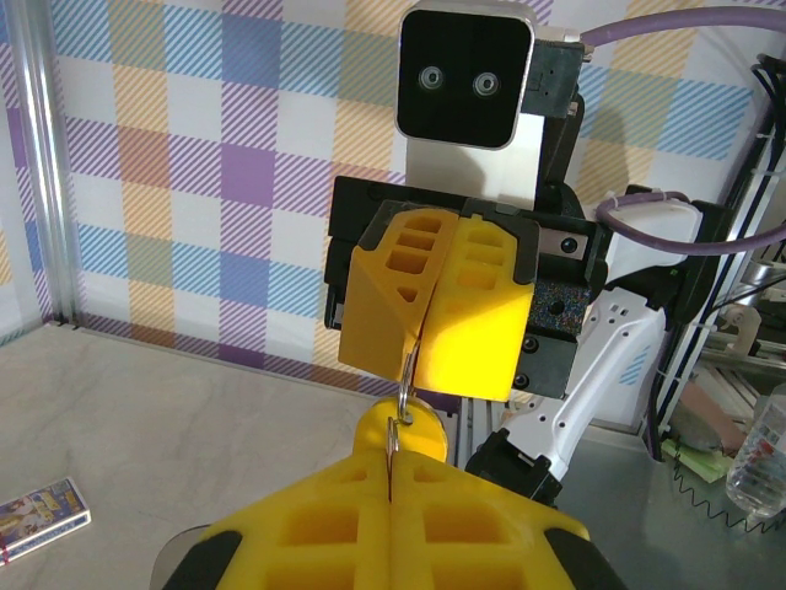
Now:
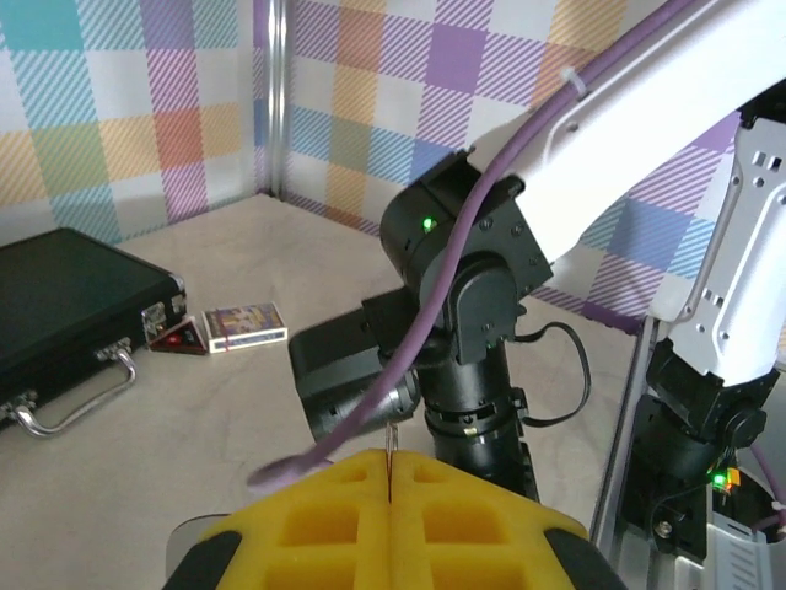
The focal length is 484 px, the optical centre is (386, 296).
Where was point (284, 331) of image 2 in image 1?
[86, 514]
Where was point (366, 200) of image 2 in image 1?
[178, 315]
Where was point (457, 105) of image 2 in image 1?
[257, 217]
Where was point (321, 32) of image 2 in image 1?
[99, 149]
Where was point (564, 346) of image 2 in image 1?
hidden
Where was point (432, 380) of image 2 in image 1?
moved
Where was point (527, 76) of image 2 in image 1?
[319, 191]
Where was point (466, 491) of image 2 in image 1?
on the gripper
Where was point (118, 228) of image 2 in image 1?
out of view
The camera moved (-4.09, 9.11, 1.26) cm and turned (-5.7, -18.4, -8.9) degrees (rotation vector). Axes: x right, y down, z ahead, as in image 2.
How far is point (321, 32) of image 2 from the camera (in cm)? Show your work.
Match in image 1: (99, 149)
Lens distortion: small
Corrected for the turn = (99, 149) rotated by (5.7, 18.4, 8.9) degrees = (300, 87)
Parallax in y = 87 - 32 = 55 px
Pixels from centre = 87 - 296 = -209 px
Depth = (focal length × move down - pixels from centre × move ahead) / parallax = (484 × 9.11 - (-209) × 1.26) / 55 = (4409.24 - (-263.34)) / 55 = 4672.58 / 55 = 85.0 cm
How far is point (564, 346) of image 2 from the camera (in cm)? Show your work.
Match in image 1: hidden, so can't triangulate
Depth ≈ 64.4 cm
